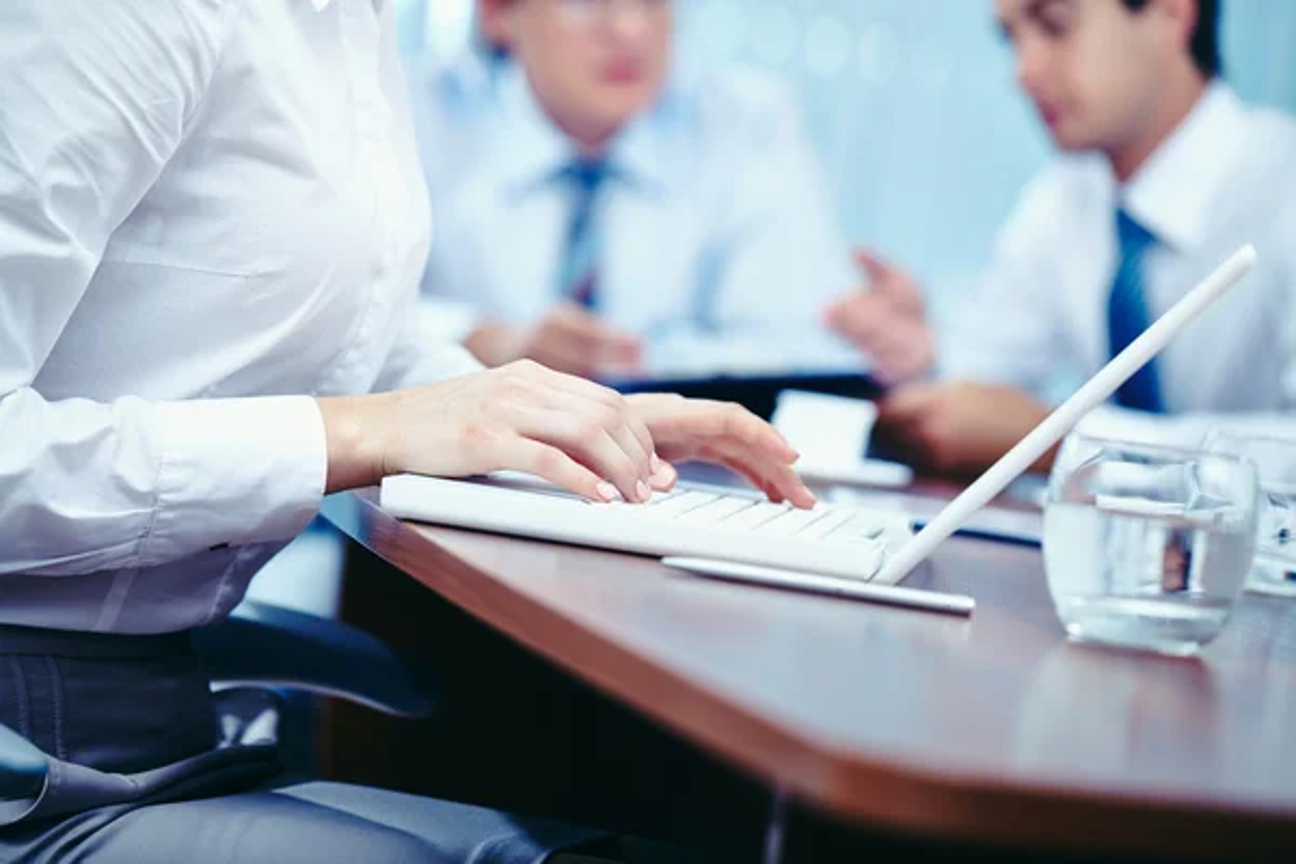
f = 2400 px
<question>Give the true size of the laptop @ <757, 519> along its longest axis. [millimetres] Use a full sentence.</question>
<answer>Measured end to end, the laptop @ <757, 519> is approximately 386 millimetres.</answer>
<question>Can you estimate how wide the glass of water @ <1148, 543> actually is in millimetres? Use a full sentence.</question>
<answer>The width of the glass of water @ <1148, 543> is 82 millimetres.</answer>
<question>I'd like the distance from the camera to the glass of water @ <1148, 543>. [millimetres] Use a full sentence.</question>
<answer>The scene depth at the glass of water @ <1148, 543> is 899 millimetres.</answer>
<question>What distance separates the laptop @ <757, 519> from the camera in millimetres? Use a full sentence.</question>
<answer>The camera is separated from the laptop @ <757, 519> by 1097 millimetres.</answer>
